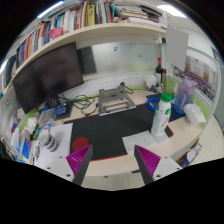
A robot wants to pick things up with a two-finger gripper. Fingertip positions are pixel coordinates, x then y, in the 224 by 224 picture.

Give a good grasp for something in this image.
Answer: [[157, 100], [173, 105]]

